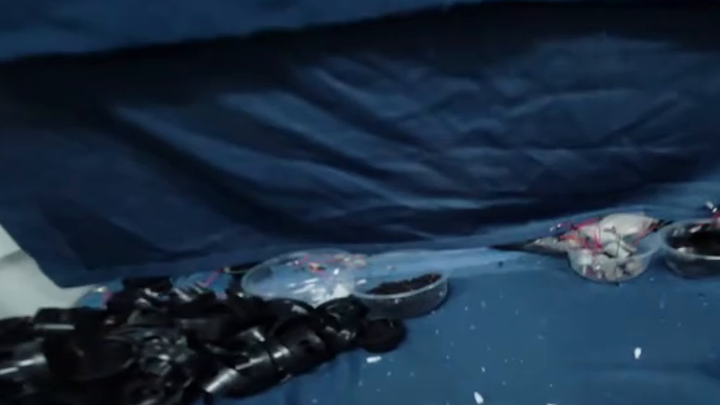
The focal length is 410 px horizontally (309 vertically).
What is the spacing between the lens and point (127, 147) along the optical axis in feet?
1.86

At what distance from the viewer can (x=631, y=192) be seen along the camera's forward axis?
0.56 m

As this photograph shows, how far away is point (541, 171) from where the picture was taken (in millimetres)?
544

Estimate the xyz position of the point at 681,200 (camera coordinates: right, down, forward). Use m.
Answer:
(0.493, -0.018, 0.539)

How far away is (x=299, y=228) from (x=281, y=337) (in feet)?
0.70

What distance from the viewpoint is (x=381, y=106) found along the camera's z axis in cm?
51.6

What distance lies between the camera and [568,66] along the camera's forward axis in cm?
46.4

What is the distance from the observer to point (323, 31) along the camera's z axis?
46.2cm

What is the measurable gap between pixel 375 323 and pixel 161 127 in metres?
0.35

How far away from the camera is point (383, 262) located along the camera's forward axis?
0.66m

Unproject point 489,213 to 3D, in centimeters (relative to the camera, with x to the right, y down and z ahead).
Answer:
(18.6, 1.9, 60.5)

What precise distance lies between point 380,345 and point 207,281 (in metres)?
0.34

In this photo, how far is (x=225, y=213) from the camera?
61.1 centimetres

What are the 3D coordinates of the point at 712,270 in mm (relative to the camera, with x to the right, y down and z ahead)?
(447, 107, 412)

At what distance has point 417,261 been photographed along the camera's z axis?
26.11 inches

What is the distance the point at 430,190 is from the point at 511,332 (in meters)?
0.28

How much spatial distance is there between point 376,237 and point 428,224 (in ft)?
0.26

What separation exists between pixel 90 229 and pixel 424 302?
0.40m
